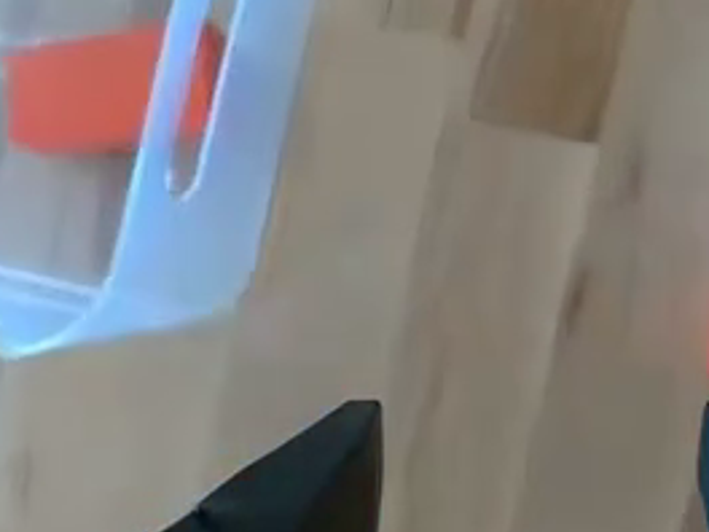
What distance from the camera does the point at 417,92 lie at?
249 mm

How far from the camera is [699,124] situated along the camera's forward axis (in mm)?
224

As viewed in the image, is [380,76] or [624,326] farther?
[380,76]

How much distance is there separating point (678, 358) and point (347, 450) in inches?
6.18

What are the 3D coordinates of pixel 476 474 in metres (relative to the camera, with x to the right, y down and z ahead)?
(0.034, 0.057, 0.233)

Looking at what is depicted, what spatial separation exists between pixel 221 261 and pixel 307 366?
0.039 meters

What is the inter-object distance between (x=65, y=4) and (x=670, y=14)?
7.20 inches

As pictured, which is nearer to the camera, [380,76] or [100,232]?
[380,76]

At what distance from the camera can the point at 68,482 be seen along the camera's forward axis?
0.270 metres

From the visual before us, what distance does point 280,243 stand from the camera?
257mm

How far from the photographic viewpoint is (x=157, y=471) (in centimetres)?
26.1

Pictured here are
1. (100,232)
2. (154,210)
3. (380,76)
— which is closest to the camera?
(154,210)

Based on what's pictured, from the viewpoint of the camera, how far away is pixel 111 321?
0.657 feet

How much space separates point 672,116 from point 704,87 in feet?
0.038

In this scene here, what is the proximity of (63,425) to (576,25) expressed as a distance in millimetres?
190

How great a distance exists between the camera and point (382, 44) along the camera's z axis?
0.832 ft

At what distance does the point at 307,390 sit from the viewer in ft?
0.820

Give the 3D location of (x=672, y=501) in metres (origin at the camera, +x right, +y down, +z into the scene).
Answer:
(0.083, 0.061, 0.217)

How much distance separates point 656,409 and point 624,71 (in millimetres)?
92

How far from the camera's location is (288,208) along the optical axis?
0.844 feet

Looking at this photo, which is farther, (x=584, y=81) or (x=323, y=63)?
(x=323, y=63)

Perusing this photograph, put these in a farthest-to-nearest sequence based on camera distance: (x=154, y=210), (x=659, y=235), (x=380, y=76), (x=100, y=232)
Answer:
(x=100, y=232), (x=380, y=76), (x=659, y=235), (x=154, y=210)

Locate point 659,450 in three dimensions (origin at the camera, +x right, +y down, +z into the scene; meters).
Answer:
(0.080, 0.048, 0.219)
